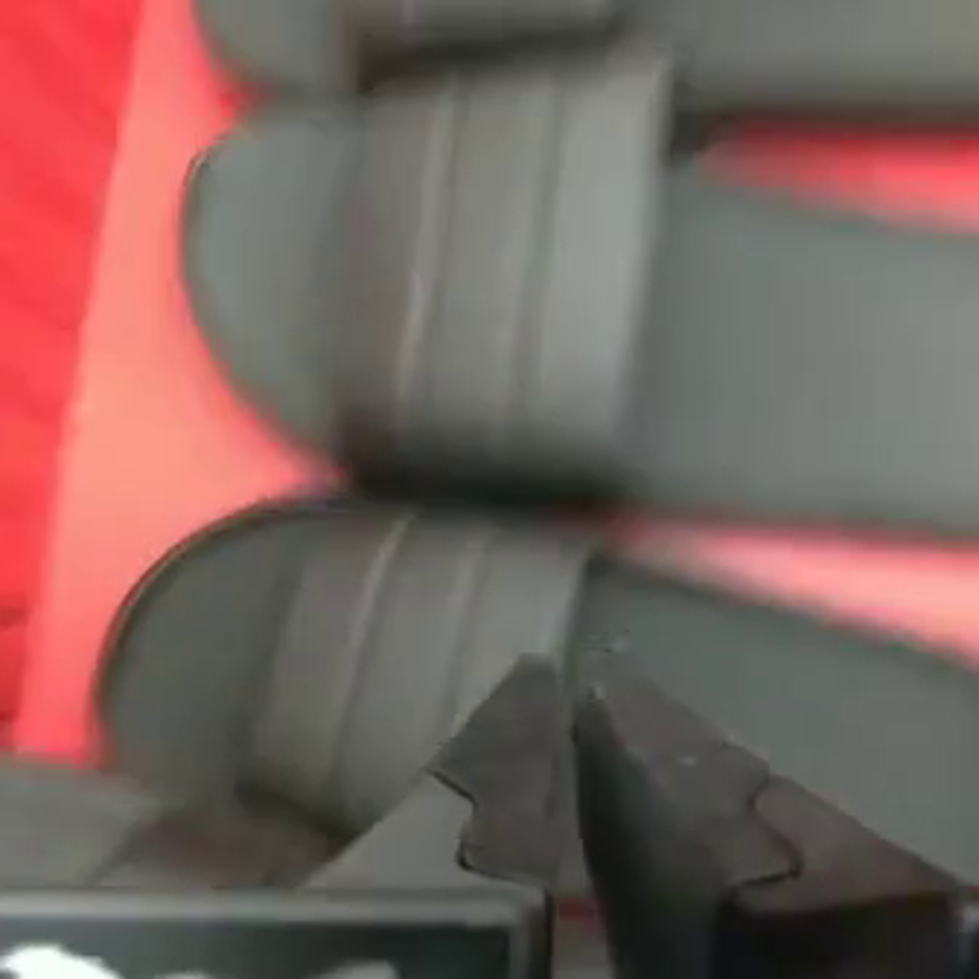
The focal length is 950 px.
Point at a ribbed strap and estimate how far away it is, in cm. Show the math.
Location: (496, 257)
Edge pixels: (466, 481), (515, 67)
Size in the image = sqrt((515 - 466)^2 + (481 - 67)^2) = 417 px
Actual size: about 10.8 cm
Distance = focal length * actual size / size in the image = 950 * 10.8 / 417 = 24.6 cm
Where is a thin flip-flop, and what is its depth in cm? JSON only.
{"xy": [520, 316], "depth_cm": 23.7}
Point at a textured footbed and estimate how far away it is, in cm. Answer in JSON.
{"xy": [922, 380], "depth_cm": 25.1}
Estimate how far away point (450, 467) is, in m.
0.252
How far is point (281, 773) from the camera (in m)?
0.236
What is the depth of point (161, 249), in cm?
30.7
